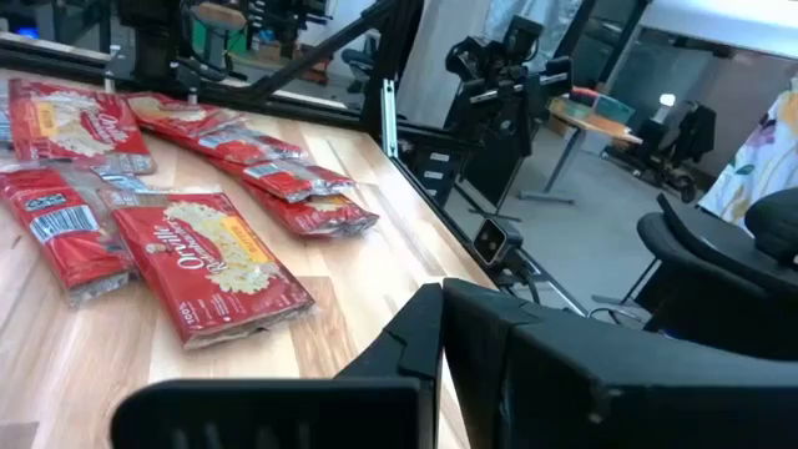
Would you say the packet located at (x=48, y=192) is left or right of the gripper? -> left
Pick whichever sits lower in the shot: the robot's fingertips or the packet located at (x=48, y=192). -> the robot's fingertips
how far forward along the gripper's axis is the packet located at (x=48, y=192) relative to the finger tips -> 227 mm
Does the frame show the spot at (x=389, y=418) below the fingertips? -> yes
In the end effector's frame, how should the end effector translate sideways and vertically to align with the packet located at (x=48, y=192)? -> 308 mm left; 30 mm down
